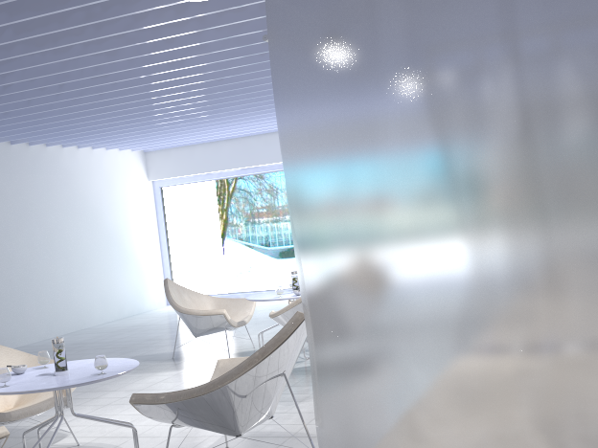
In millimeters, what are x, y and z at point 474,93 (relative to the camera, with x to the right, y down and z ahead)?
(449, -334, 2217)

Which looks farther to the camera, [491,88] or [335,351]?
[335,351]

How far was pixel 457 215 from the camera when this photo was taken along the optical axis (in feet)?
7.33

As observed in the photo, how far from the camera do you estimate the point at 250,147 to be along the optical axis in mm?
12679

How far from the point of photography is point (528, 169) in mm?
2165

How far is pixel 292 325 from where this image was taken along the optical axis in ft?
12.7

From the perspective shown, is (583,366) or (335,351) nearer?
(583,366)

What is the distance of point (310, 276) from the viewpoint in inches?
93.8

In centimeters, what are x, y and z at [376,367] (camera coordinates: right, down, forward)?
(21, 40, 234)

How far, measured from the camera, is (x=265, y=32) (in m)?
6.10

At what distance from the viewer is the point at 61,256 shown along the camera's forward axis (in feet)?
36.2

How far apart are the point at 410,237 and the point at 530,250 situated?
0.31 metres

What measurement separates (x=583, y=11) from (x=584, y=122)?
0.26 m

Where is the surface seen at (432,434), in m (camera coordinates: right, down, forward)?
(0.36, 0.57, 2.28)

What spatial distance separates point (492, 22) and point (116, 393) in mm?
4950

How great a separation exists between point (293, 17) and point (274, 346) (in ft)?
5.99

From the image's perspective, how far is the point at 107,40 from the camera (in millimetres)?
5749

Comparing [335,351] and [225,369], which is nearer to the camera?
[335,351]

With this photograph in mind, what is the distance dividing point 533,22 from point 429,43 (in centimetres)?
26

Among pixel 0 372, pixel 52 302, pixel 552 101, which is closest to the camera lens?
pixel 552 101

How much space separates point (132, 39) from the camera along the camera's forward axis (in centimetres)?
568

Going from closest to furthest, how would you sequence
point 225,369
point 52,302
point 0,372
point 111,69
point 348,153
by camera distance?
1. point 348,153
2. point 0,372
3. point 225,369
4. point 111,69
5. point 52,302

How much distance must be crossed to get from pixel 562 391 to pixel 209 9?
141 inches
